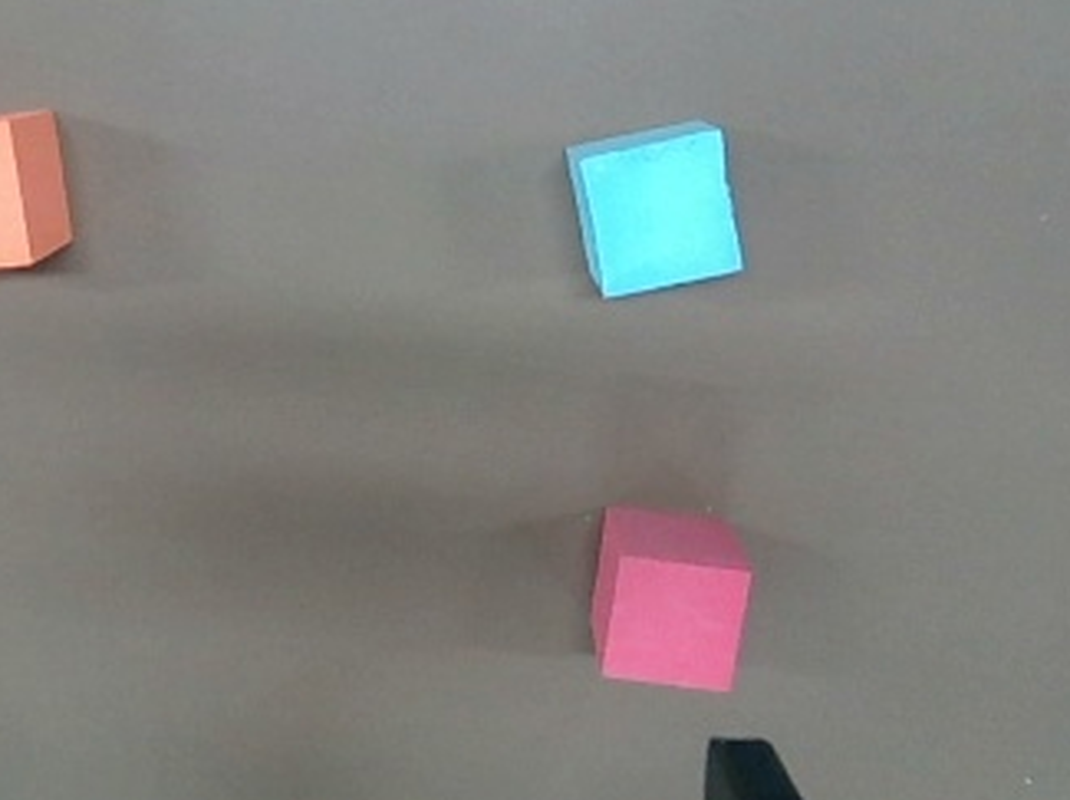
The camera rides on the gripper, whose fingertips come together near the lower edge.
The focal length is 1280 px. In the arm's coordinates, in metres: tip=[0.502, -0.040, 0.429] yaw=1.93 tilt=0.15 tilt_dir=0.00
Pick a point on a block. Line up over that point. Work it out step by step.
Block: pixel (650, 189)
Spot straight below the gripper: (442, 206)
Error right in the picture: about 0.086 m
Error up in the picture: about 0.017 m
Picture right, in the arm's axes = (cos(yaw), sin(yaw)) = (cos(1.93), sin(1.93)) = (-0.352, 0.936)
Picture up, in the arm's axes = (-sin(yaw), cos(yaw)) = (-0.936, -0.352)
Move = error right * picture right + error up * picture up = 0.086 * (-0.352, 0.936) + 0.017 * (-0.936, -0.352) = (-0.046, 0.075) m
New position = tip + move = (0.502, -0.040) + (-0.046, 0.075) = (0.456, 0.035) m
Length of the move = sqrt((-0.046)^2 + 0.075^2) = 0.088 m
Lined up before moving (within 0.02 m)? 0.088 >= 0.02, so no
